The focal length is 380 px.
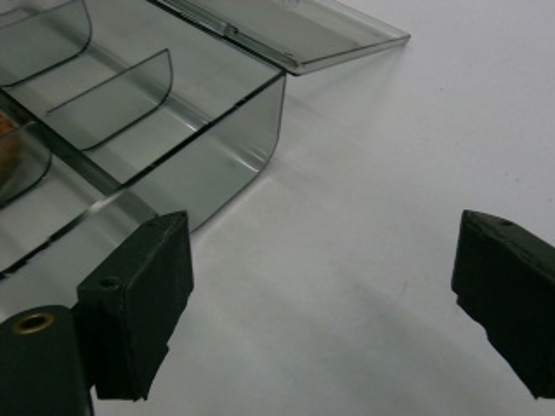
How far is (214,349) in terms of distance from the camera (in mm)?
116

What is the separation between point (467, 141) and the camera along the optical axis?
0.17 m

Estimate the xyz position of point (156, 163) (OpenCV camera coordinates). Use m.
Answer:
(-0.031, -0.011, 0.098)

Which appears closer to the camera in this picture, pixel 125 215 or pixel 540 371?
pixel 540 371

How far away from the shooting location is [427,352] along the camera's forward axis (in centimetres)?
11.8

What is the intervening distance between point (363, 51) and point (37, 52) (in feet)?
0.54

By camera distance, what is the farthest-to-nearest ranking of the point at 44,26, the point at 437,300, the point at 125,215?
1. the point at 44,26
2. the point at 437,300
3. the point at 125,215

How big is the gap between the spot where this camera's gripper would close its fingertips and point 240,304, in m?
0.04

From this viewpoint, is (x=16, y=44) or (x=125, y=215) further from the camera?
(x=16, y=44)

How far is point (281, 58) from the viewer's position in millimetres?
129

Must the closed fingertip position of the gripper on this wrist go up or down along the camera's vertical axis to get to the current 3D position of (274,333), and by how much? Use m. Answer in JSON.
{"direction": "down", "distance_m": 0.033}

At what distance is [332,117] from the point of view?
0.585ft

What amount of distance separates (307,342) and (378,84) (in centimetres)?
13.9

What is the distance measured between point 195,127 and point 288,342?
0.10 metres

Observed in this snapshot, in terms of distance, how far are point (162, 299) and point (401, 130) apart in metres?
0.14

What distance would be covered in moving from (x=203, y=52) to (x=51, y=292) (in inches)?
5.39

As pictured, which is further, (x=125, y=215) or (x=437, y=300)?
(x=437, y=300)

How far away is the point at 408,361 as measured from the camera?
116 mm

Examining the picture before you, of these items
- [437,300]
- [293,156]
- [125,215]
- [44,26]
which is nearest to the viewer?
[125,215]

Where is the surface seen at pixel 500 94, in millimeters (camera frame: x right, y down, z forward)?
(119, -61, 196)

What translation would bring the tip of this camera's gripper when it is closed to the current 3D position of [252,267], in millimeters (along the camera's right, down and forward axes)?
(-21, 14, 20)

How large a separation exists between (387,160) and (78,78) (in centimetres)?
15.0

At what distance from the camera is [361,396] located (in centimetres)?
11.0

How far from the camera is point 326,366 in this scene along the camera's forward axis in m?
0.11

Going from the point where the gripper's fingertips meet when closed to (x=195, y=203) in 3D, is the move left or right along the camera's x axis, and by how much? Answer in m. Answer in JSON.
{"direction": "left", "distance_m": 0.040}

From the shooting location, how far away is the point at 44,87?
17.7cm

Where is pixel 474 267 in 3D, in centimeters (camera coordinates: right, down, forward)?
(4.3, 1.3, 8.1)
